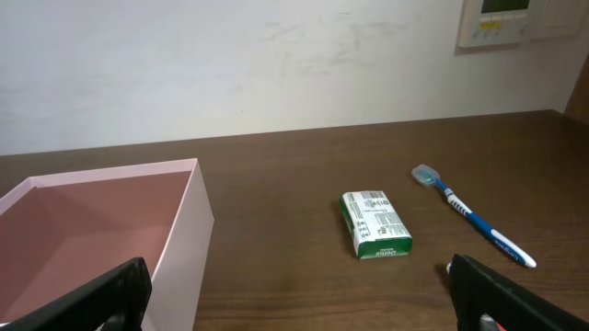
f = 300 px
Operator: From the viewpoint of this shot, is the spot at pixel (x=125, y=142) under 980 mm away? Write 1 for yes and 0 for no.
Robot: 1
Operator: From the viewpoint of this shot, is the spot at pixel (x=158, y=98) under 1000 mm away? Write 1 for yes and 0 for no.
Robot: 1
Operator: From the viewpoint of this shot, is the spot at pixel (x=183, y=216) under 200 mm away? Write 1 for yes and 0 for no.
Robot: 0
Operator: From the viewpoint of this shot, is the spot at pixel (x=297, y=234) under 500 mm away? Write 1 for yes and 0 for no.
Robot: 1
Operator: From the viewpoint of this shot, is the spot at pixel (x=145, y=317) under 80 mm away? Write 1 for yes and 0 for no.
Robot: 0
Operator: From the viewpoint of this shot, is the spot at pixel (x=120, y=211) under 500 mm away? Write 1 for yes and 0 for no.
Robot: 1
